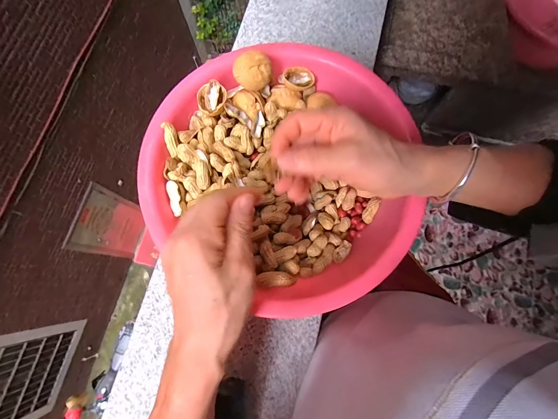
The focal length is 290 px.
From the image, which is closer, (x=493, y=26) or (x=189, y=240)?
(x=189, y=240)

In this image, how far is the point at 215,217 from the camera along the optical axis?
18.4 centimetres

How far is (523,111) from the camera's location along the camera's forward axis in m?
0.696

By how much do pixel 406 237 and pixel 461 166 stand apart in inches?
2.94

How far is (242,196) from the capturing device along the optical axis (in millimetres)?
203

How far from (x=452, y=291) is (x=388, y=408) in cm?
133.5

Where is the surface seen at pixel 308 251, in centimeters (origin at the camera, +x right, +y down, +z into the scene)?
(3.0, 4.3, 29.6)

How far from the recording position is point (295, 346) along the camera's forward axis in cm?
30.8

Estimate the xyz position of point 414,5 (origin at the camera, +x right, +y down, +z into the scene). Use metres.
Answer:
(0.333, -0.503, 0.706)

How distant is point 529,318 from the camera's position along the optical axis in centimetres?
124.4

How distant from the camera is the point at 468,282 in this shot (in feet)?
4.154

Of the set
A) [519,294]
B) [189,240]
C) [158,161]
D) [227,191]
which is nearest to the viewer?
[189,240]

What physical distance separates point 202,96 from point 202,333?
228mm

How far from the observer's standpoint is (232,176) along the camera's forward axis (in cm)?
28.1

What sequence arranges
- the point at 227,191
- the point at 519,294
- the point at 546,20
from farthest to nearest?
the point at 519,294 > the point at 546,20 > the point at 227,191

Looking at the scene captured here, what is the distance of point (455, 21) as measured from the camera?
670mm

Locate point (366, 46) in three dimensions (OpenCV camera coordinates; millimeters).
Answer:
(121, -224, 394)

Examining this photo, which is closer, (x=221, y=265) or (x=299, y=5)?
(x=221, y=265)

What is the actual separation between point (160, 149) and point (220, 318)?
0.185 meters

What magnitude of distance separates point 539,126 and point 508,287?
2.897 ft

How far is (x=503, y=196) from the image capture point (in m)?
0.225

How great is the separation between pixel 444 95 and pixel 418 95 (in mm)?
77

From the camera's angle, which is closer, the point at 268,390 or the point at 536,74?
the point at 268,390
